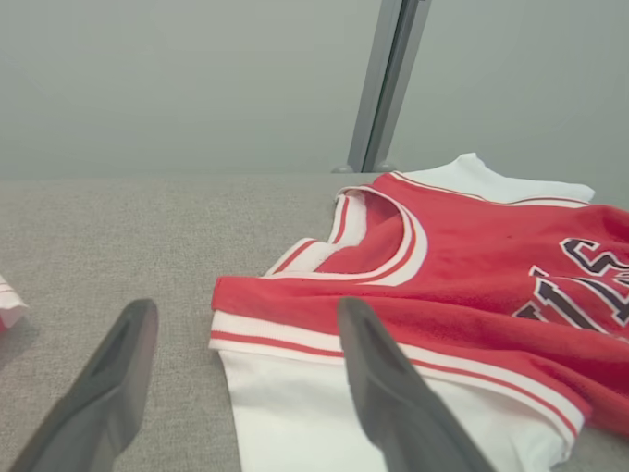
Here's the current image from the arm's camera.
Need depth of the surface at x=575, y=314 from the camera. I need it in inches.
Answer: Approximately 9.3 inches.
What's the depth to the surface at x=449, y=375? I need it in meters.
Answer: 0.185 meters from the camera.
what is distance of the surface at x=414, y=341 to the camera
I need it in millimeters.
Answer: Roughly 203 millimeters.
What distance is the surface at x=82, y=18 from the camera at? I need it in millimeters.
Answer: Looks like 502 millimeters.
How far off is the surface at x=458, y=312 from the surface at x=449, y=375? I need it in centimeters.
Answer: That's roughly 3.4 centimeters.
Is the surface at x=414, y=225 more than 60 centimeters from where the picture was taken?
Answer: No
